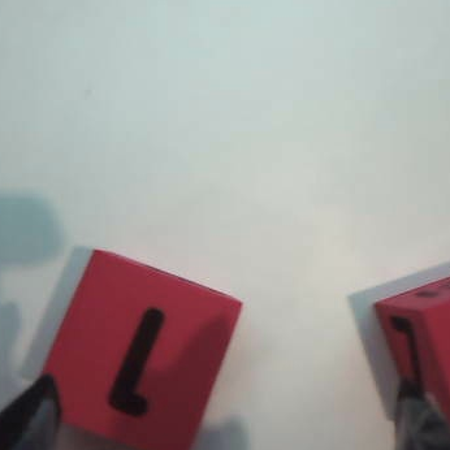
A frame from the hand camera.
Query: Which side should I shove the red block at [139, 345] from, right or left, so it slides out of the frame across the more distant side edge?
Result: Left.
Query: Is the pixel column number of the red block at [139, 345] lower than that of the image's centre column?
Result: Yes.
